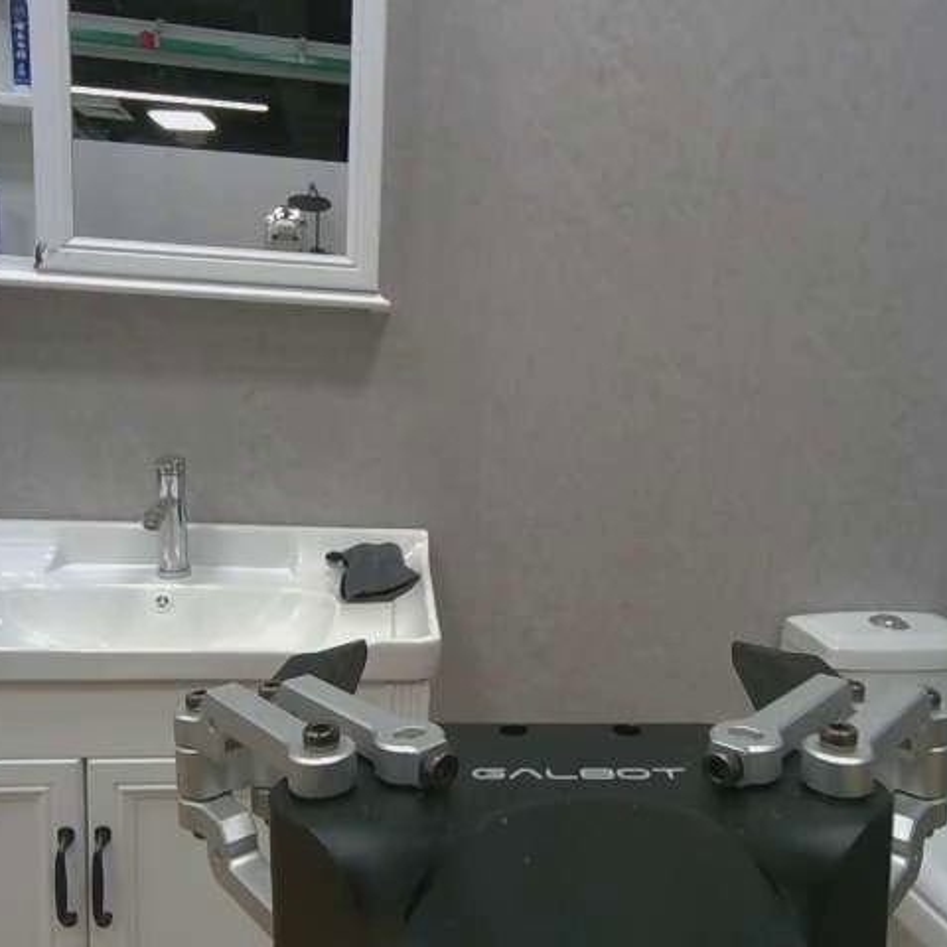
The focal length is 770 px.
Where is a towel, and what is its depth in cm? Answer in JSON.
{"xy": [371, 571], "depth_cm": 116.7}
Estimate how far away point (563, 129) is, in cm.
129.0
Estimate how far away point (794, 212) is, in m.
1.374
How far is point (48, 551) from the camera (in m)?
1.214
